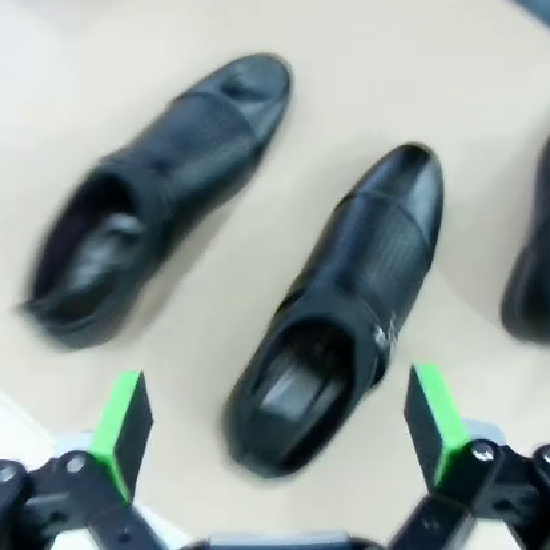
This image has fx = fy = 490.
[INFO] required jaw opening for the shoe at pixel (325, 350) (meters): 0.07
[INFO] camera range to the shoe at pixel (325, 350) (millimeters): 283
